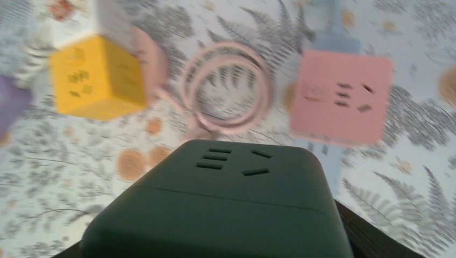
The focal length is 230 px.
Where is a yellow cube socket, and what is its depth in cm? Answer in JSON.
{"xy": [95, 70], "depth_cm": 20.0}
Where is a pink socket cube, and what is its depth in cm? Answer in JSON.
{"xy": [346, 80], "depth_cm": 15.6}
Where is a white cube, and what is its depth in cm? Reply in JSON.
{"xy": [84, 18], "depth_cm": 21.0}
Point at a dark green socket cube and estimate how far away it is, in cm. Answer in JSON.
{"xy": [233, 199], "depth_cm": 6.6}
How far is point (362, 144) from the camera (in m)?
0.15
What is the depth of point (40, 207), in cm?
30.4
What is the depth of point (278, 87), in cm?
25.2
